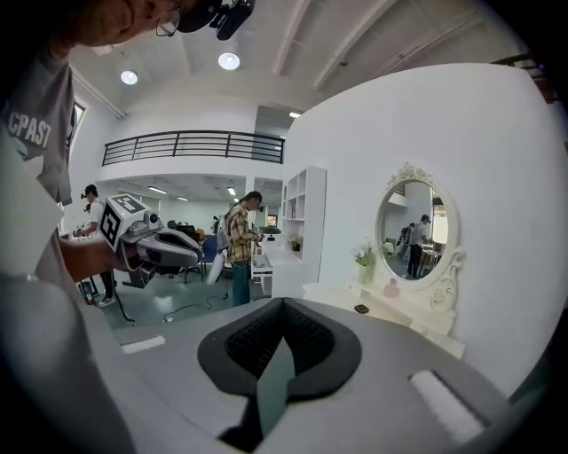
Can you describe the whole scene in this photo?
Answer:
A fisheye view shows a bright indoor space with white walls, a cream dressing table on the right and an upper level with a dark railing. Several people are standing around the room, including one close to the camera on the left and one in a plaid shirt further back. Part of the gripper fills the bottom of the view.
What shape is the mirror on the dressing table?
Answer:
The mirror is oval.
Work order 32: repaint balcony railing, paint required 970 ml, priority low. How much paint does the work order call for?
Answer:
970 ml
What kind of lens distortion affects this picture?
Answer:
Fisheye distortion with dark corners
depth check: the spot at pixel (x=222, y=299) beyond the point at pixel (x=360, y=309)?
Answer:
yep
